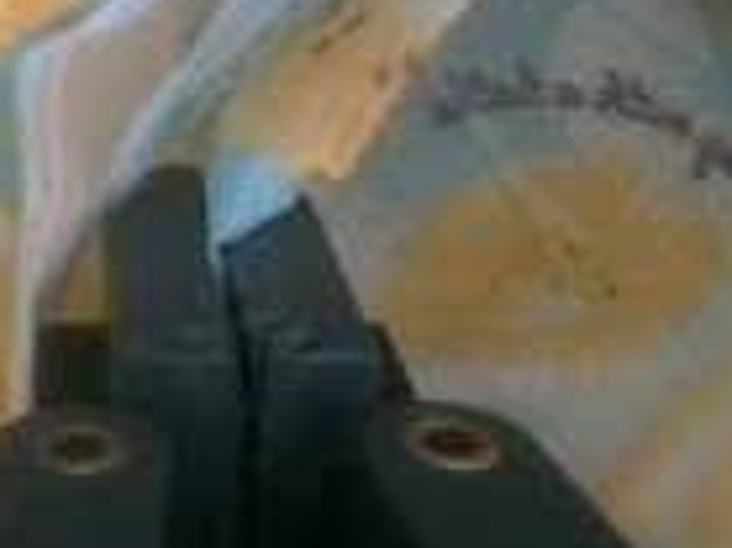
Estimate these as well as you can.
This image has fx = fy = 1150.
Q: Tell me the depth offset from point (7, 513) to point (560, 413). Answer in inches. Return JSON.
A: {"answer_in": 3.8}
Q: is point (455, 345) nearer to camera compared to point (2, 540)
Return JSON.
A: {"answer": false}
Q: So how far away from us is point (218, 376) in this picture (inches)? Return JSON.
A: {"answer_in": 3.1}
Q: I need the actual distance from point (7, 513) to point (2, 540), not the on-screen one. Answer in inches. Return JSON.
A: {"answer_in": 0.1}
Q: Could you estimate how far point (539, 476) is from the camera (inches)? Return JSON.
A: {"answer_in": 2.9}
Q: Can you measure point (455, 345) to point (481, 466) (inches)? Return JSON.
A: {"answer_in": 3.5}
